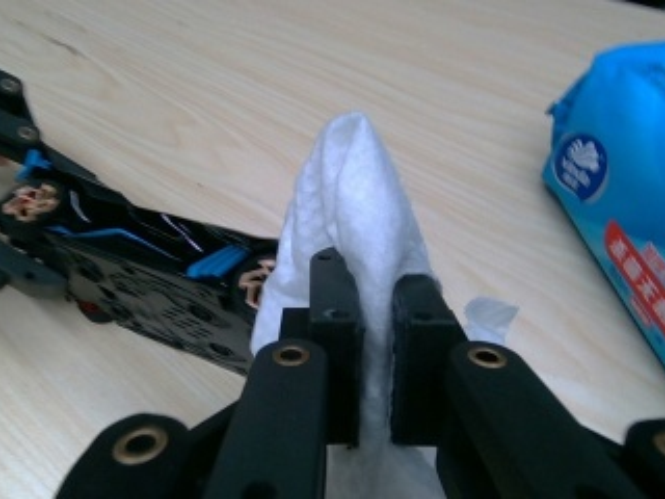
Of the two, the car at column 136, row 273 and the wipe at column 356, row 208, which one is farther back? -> The car.
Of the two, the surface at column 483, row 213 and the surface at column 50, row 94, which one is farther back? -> The surface at column 50, row 94.
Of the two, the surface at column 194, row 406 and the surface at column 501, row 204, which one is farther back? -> The surface at column 501, row 204.
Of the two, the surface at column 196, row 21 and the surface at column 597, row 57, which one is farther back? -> The surface at column 196, row 21.
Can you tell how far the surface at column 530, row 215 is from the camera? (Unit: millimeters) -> Around 232mm.
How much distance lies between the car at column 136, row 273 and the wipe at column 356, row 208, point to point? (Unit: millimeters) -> Around 83mm.
